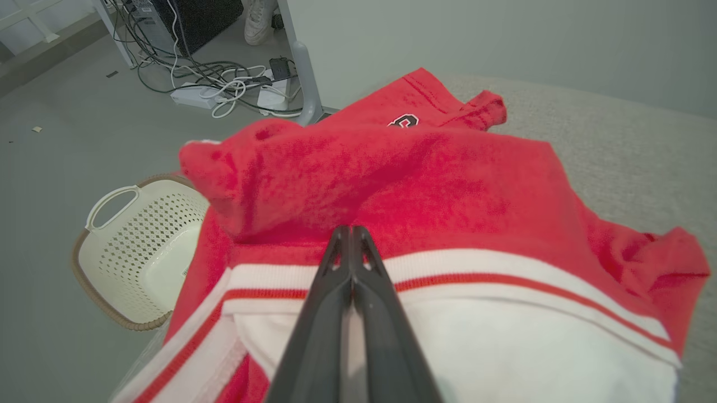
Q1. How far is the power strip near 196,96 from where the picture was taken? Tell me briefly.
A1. Approximately 877 millimeters.

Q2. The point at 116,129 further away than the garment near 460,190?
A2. Yes

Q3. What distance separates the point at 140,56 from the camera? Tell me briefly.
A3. About 1063 millimeters.

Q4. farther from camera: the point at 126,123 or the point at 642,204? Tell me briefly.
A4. The point at 126,123, by depth.

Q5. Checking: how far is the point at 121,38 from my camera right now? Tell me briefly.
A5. The camera is 1011 millimeters from the point at 121,38.

